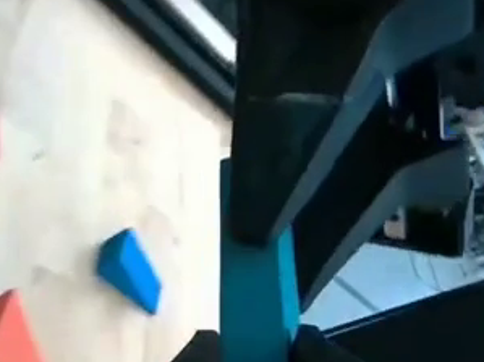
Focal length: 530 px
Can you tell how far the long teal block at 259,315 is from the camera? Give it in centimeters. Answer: 10.5 centimeters
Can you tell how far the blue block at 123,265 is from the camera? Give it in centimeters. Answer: 32.4 centimeters
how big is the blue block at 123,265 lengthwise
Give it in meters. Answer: 0.052 meters
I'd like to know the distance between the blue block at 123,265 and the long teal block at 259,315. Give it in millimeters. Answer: 229 millimeters
